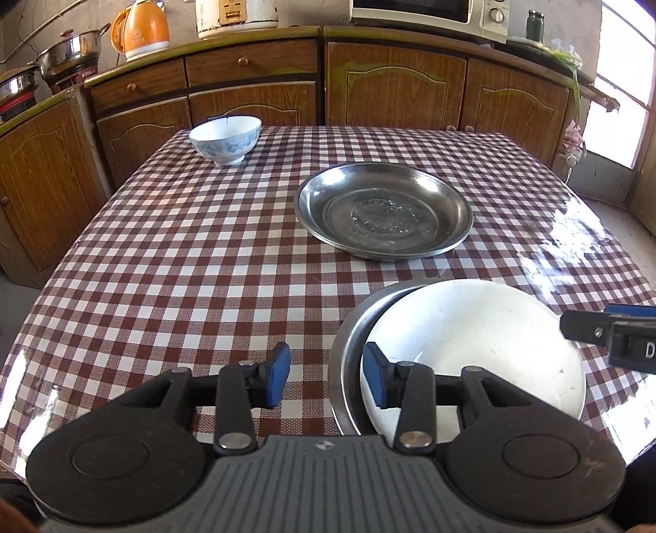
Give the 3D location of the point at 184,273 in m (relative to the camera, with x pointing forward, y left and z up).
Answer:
(0.300, 0.151, 0.006)

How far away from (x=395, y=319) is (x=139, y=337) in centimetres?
22.4

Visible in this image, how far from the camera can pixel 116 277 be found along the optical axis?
0.290 meters

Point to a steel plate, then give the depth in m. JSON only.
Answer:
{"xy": [383, 209], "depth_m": 0.370}

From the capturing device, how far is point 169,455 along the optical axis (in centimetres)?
5.0

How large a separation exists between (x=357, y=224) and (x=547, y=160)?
837 millimetres

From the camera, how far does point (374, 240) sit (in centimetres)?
32.7

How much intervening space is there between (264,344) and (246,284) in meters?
0.073

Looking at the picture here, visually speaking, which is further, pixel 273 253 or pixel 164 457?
pixel 273 253

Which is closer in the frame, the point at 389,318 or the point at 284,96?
the point at 389,318

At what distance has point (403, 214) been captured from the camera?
363 millimetres

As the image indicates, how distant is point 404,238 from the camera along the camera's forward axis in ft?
1.071

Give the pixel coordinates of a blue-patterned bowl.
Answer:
[226, 138]

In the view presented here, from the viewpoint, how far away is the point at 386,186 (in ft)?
1.329

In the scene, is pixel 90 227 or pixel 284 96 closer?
pixel 90 227

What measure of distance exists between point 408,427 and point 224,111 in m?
0.873

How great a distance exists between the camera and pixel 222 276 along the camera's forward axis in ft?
0.981

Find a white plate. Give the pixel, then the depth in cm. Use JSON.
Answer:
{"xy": [484, 340], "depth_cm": 19.5}

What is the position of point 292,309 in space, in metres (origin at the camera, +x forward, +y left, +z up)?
(0.269, 0.030, -0.027)

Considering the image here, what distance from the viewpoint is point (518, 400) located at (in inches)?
2.80
